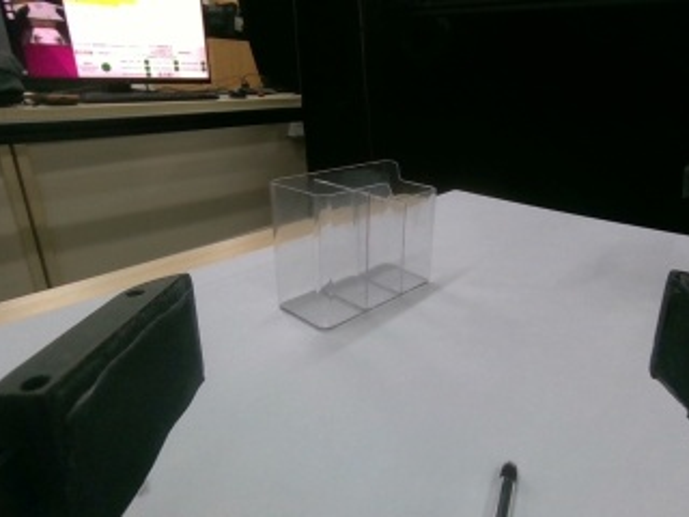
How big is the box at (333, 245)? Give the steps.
Actual size ≈ 13.0 cm
Endpoints: (274, 250), (430, 238)
Apparent size = √((430 - 274)² + (250 - 238)²) = 156 px
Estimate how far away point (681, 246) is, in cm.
51.4
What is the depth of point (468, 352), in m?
0.316
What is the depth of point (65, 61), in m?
1.493
